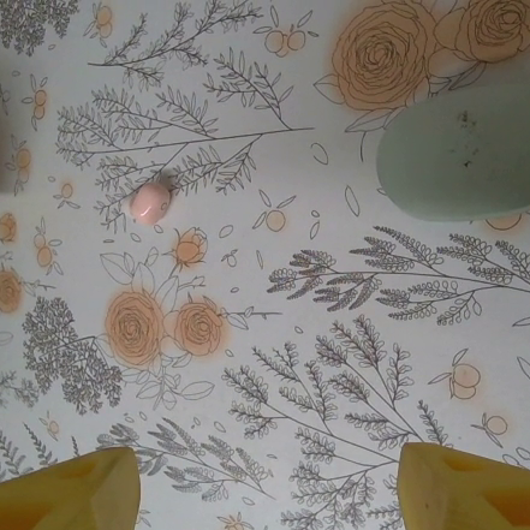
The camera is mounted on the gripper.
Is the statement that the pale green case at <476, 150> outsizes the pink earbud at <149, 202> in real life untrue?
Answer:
no
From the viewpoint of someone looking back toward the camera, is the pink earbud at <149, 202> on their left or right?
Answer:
right
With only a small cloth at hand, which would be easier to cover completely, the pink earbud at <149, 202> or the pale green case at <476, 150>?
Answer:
the pink earbud
